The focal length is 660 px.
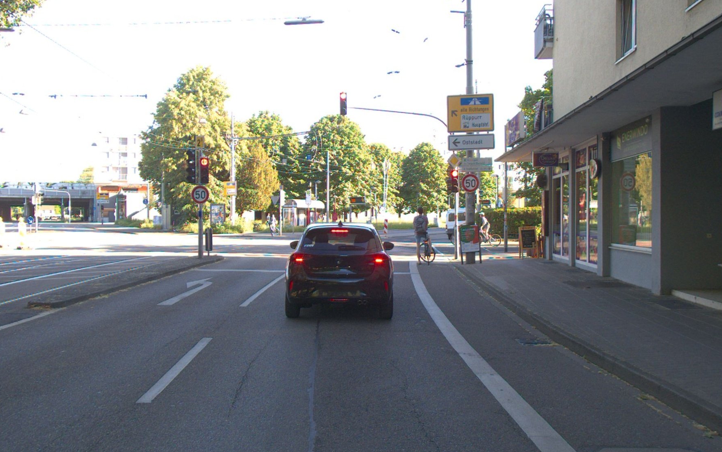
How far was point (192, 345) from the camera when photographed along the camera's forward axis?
805 centimetres

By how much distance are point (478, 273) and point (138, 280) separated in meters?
8.41

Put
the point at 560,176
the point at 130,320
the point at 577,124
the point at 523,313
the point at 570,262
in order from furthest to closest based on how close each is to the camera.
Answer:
the point at 560,176
the point at 570,262
the point at 577,124
the point at 523,313
the point at 130,320

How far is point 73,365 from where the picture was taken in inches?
271

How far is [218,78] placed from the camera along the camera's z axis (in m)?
64.3

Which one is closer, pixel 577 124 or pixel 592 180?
pixel 577 124

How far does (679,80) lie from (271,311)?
703 centimetres

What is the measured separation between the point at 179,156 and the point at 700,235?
56.6 m

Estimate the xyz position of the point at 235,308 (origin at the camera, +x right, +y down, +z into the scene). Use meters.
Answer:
(-2.15, 1.35, 11.25)

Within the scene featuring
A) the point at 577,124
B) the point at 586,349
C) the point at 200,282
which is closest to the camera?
the point at 586,349

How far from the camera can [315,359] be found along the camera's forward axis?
732cm

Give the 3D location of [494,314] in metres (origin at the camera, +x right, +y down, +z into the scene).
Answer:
(2.21, 1.39, 10.92)

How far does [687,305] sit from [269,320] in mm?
6520

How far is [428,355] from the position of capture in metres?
7.75

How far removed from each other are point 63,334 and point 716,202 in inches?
419

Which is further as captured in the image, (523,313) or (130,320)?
(523,313)

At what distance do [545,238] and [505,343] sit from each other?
15393 mm

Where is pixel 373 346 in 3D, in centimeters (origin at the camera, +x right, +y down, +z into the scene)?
(15, 143, 817)

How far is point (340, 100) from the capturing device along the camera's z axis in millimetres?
25120

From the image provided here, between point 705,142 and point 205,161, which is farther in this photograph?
point 205,161

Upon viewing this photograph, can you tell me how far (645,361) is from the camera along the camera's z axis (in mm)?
6755

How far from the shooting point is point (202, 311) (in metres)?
10.8

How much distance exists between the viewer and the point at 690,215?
11.6 meters
